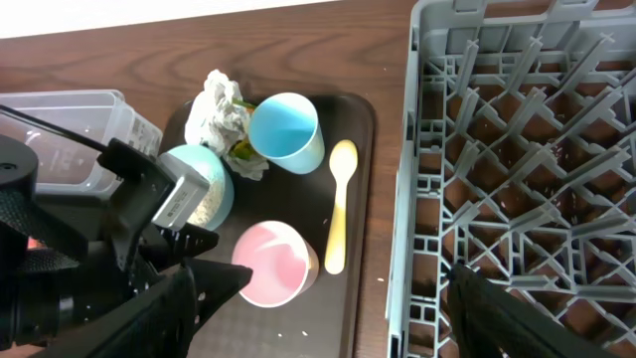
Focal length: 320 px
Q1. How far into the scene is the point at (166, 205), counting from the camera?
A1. 8.2 inches

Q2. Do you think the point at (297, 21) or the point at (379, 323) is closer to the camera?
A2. The point at (379, 323)

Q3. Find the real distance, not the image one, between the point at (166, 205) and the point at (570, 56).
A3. 17.0 inches

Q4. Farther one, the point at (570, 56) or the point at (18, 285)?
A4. The point at (570, 56)

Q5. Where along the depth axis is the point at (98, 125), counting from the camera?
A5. 19.4 inches

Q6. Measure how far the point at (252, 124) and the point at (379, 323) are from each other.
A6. 9.8 inches

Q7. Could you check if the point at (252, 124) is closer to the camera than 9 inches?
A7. No

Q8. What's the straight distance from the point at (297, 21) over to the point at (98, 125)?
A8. 13.6 inches

